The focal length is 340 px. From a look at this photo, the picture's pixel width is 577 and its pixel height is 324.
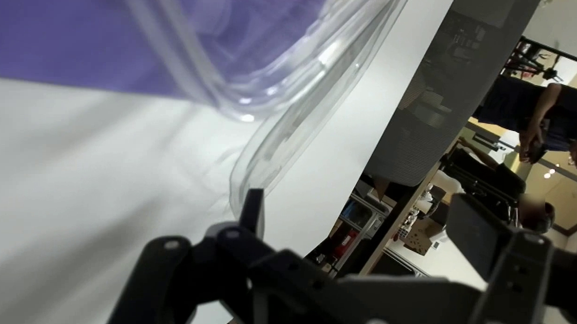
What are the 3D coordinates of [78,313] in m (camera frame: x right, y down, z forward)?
(-0.102, 0.074, 0.169)

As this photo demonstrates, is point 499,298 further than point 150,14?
No

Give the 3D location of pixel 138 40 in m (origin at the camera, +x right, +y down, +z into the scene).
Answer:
(-0.050, -0.041, 0.116)

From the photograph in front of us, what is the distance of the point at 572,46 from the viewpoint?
2.38m

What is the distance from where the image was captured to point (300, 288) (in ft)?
0.27

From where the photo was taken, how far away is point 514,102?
7.492 feet

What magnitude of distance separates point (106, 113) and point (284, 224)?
0.881 ft

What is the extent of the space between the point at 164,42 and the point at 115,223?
0.08m

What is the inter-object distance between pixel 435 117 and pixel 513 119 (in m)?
2.17

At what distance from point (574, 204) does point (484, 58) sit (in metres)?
5.05

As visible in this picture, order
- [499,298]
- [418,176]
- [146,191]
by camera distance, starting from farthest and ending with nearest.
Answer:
[418,176] > [146,191] > [499,298]

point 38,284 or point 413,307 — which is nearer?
point 413,307

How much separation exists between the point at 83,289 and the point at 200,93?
0.11 meters

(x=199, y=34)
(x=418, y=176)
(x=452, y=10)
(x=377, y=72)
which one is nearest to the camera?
(x=199, y=34)

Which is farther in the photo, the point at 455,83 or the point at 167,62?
the point at 455,83

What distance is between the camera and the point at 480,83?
588 millimetres

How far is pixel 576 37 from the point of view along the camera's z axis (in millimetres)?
2357

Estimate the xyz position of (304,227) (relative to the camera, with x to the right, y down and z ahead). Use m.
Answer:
(0.020, 0.085, 0.445)

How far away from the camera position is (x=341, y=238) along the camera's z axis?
11.054ft

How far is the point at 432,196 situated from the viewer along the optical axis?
190.0cm

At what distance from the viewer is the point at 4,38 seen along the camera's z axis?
0.09 meters

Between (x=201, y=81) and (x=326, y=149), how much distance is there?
0.21 m

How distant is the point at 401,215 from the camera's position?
1563mm
